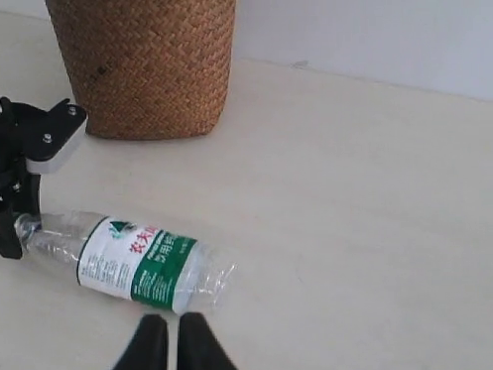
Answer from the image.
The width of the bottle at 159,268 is 6.7 centimeters.
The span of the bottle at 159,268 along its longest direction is 20.2 centimeters.
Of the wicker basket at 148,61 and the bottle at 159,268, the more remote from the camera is the wicker basket.
